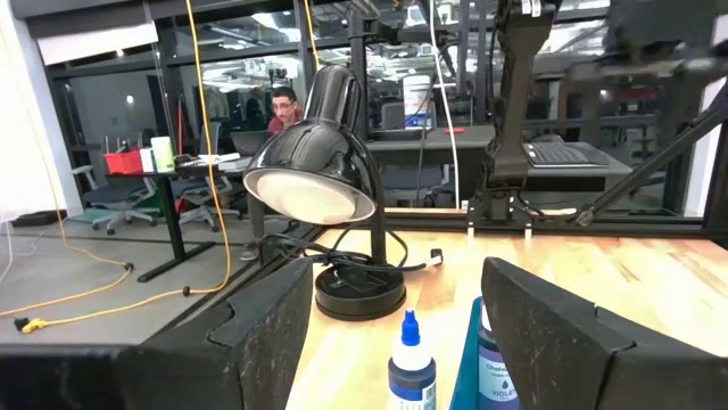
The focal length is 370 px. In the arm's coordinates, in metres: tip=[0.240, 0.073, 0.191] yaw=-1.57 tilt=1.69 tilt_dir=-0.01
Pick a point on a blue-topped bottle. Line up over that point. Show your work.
Blue-topped bottle: at (411, 363)
Spot straight below the gripper: below the picture
Error right in the picture ≈ 0.014 m
Error up in the picture ≈ 0.122 m
Picture right, in the arm's axes = (cos(yaw), sin(yaw)) = (cos(-1.57), sin(-1.57)) = (0.001, -1.000)
Picture up, in the arm's axes = (-sin(yaw), cos(yaw)) = (1.000, 0.001)
Move = error right * picture right + error up * picture up = 0.014 * (0.001, -1.000) + 0.122 * (1.000, 0.001) = (0.122, -0.014) m
New position = tip + move = (0.240, 0.073) + (0.122, -0.014) = (0.362, 0.059) m
Length of the move = sqrt(0.122^2 + (-0.014)^2) = 0.123 m
Already lined up (within 0.02 m)? 0.123 >= 0.02, so no
